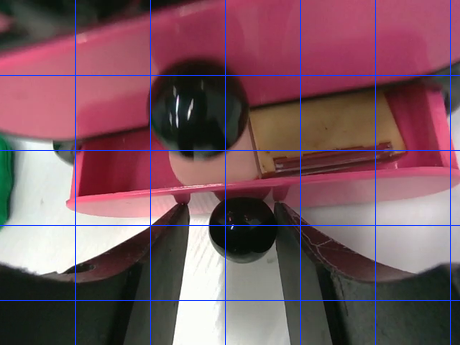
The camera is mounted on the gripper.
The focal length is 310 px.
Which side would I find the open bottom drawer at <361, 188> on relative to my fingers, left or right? Right.
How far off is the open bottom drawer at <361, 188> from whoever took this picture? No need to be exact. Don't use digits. Thirteen centimetres.
